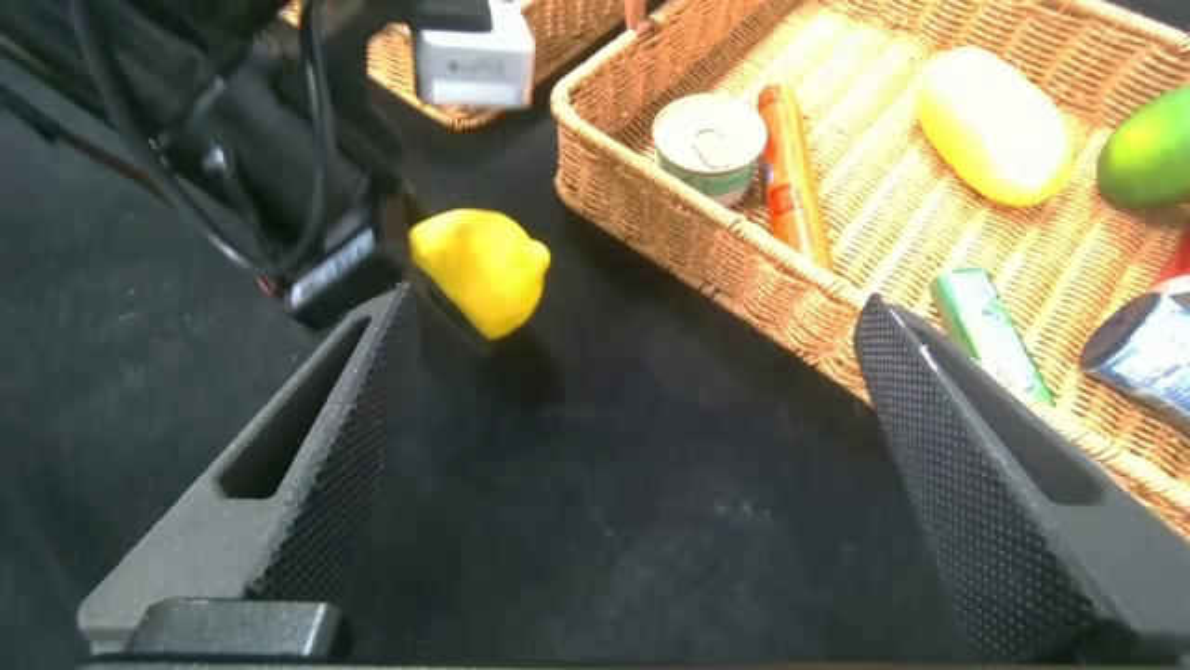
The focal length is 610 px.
The lemon measures 0.065 m across.
The estimated depth of the lemon from the camera is 0.275 m.
